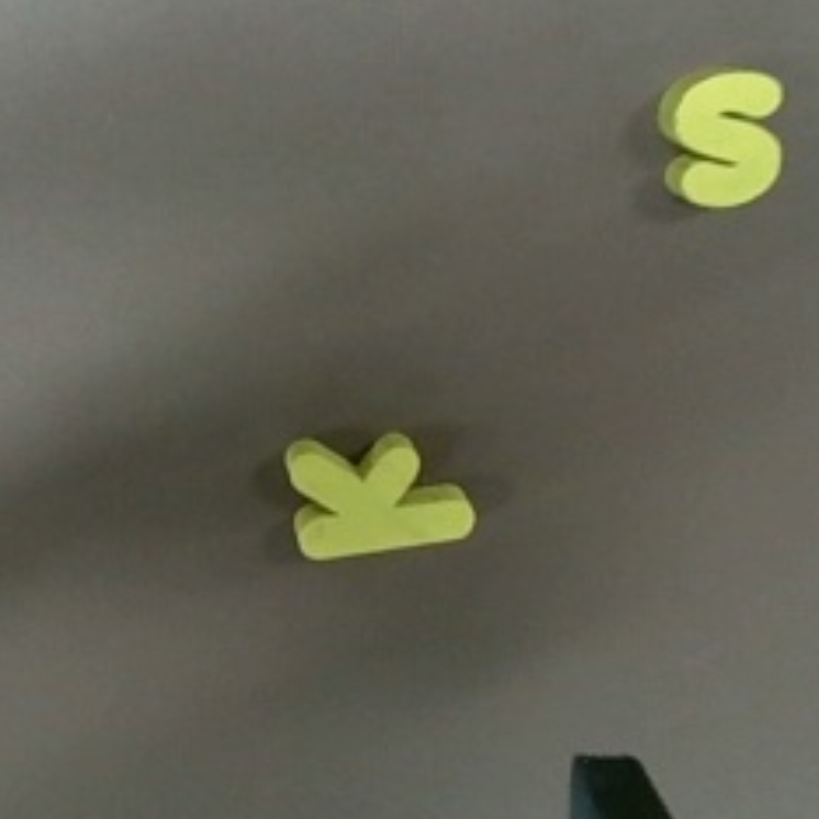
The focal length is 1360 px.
**Question:** How about the yellow letter, does it exceed 0.3 inches across? True or false?
**Answer:** True

**Question:** What is the depth value of the yellow letter?
**Answer:** 9.6 inches

